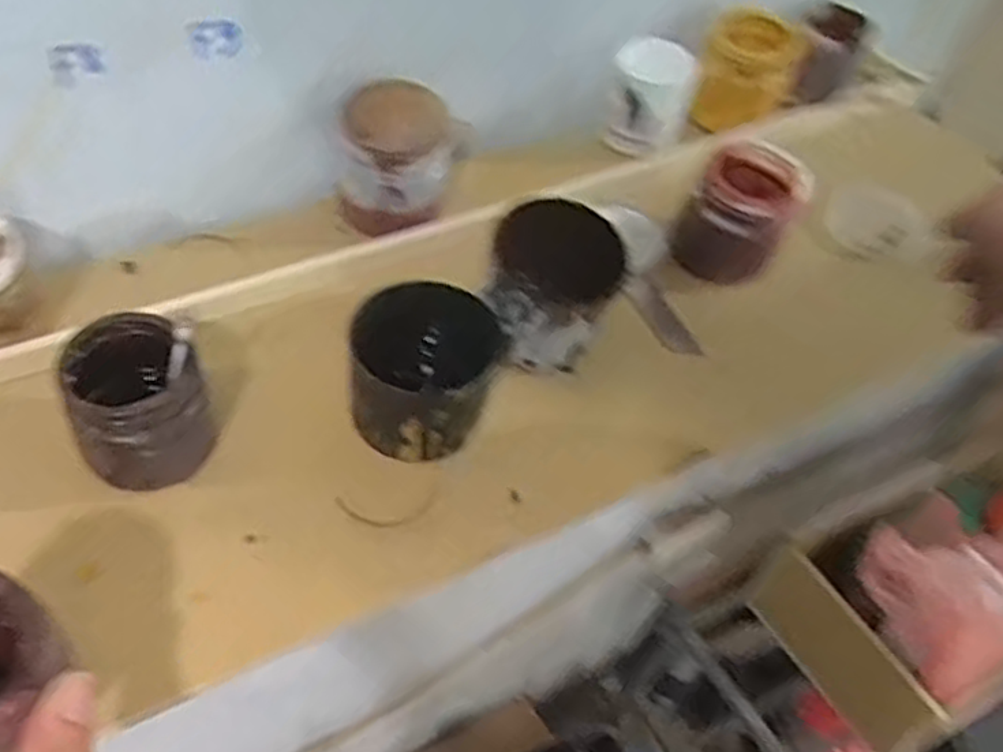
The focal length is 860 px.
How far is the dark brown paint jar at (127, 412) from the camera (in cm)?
35.0
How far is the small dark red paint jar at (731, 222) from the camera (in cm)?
45.4
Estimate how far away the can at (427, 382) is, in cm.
38.0
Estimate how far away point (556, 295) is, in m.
0.38
